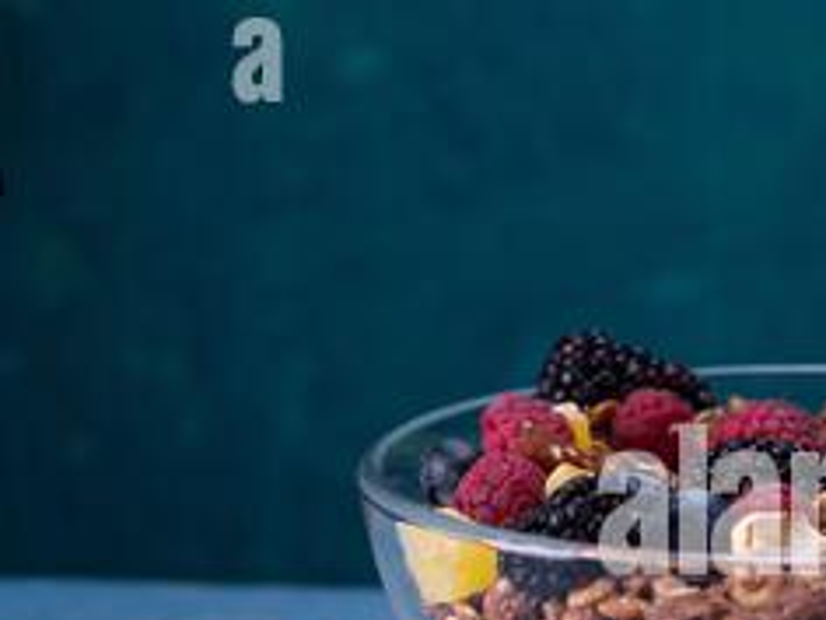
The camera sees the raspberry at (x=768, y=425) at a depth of 28.3 in.
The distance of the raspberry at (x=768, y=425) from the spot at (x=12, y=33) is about 12.3 in.
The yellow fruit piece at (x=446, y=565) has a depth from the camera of 26.5 in.
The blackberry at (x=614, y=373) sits 29.4 in from the camera.
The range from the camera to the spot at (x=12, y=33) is 36.9 in.
